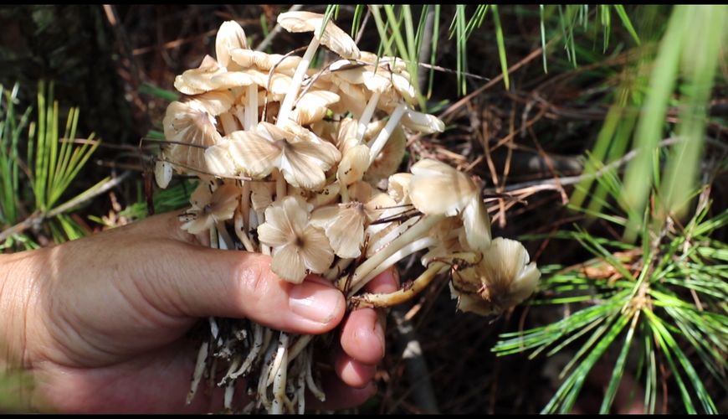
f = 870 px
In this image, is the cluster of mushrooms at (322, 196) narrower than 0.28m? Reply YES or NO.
YES
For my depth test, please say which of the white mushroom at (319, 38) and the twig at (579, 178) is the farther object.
The twig lies farther out.
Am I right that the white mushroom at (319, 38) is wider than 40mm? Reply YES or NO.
NO
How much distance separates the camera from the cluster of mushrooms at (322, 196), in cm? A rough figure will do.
Close to 30cm.
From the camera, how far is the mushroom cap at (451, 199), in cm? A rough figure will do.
About 27cm.
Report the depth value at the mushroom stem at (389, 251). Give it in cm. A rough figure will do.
Close to 30cm.
